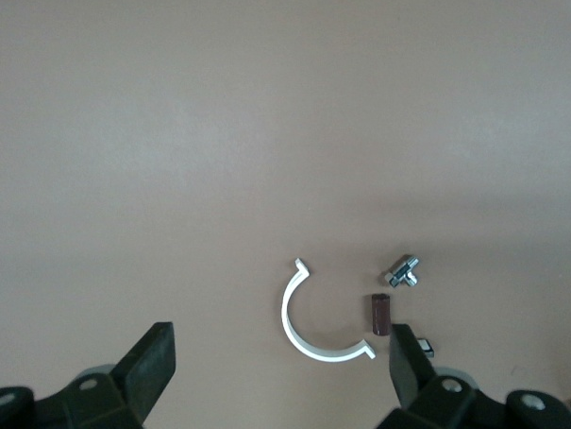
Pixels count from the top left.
### Determine how far the end effector tips are from the brown block. Report lengths in cm. Roughly is fine. Return JSON.
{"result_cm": 44}

### Determine how far the end effector tips are from the metal fitting. Report lengths in cm. Roughly is fine. Return JSON.
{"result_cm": 44}

